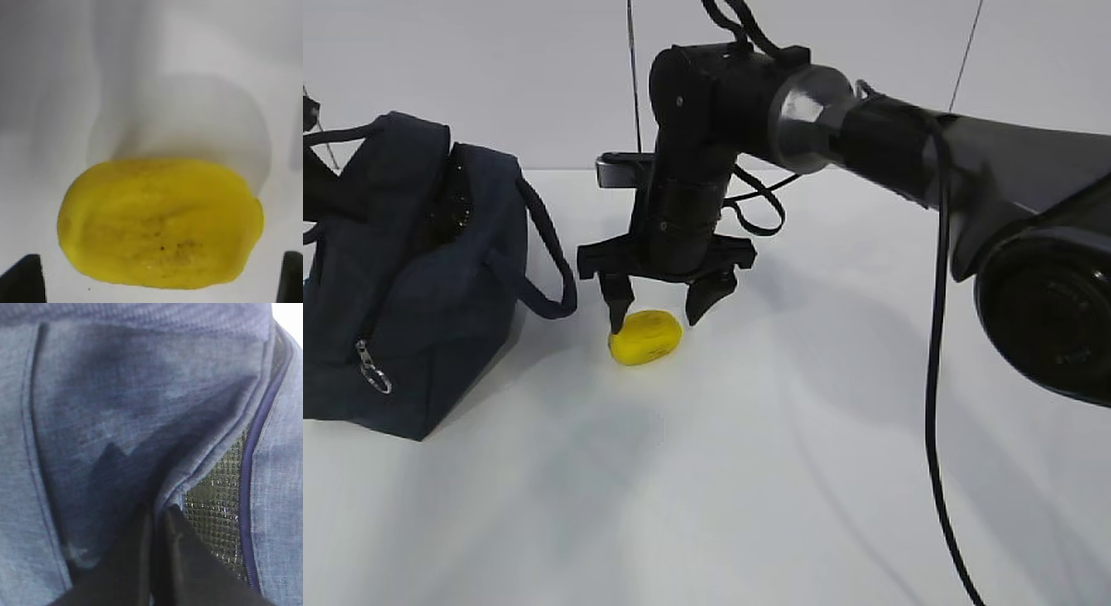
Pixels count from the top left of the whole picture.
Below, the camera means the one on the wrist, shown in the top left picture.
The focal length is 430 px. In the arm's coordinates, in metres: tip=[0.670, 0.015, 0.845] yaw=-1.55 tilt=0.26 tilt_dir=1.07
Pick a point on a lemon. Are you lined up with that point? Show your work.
Lemon: pixel (161, 221)
Going straight down, the gripper lands at: (163, 271)
Error right in the picture ~ -0.001 m
Error up in the picture ~ 0.015 m
Picture right, in the arm's axes = (cos(yaw), sin(yaw)) = (cos(-1.55), sin(-1.55)) = (0.021, -1.000)
Picture up, in the arm's axes = (-sin(yaw), cos(yaw)) = (1.000, 0.021)
Move = error right * picture right + error up * picture up = -0.001 * (0.021, -1.000) + 0.015 * (1.000, 0.021) = (0.015, 0.001) m
New position = tip + move = (0.670, 0.015) + (0.015, 0.001) = (0.685, 0.016) m
Distance to move = sqrt(0.015**2 + 0.001**2) = 0.015 m
Lined up (within 0.02 m)? 0.015 < 0.02, so yes
